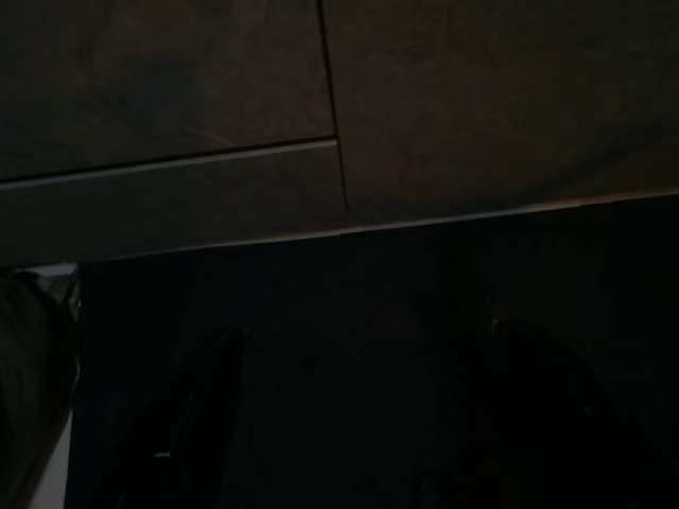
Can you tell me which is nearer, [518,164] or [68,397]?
[518,164]

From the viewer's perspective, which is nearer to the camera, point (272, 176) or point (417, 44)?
point (417, 44)

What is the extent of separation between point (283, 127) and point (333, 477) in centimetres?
54.9

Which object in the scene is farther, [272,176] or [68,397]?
[68,397]

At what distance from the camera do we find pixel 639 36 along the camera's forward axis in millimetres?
270

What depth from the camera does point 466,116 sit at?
1.116ft

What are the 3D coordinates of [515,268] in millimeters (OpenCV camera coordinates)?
(277, 25, 688)

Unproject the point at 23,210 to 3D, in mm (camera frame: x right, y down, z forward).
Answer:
(-329, -44, 438)

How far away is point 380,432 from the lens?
2.170 feet

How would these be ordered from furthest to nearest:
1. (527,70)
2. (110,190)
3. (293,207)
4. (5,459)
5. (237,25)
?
1. (5,459)
2. (293,207)
3. (110,190)
4. (527,70)
5. (237,25)

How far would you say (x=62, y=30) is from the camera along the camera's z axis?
0.228 m

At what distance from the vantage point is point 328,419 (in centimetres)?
67.6

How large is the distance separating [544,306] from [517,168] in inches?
12.36

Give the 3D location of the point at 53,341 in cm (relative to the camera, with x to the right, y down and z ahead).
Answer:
(-45.7, 14.0, 66.9)

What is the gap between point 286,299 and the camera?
0.721 meters

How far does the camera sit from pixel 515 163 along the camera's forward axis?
0.435 meters

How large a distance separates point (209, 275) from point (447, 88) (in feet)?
1.791

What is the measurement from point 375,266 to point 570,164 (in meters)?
0.347

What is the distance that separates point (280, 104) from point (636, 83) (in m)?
0.264

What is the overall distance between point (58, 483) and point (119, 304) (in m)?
0.293

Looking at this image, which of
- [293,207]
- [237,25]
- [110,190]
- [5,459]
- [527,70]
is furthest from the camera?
[5,459]

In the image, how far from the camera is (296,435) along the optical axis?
2.215ft

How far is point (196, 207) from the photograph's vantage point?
1.560 ft
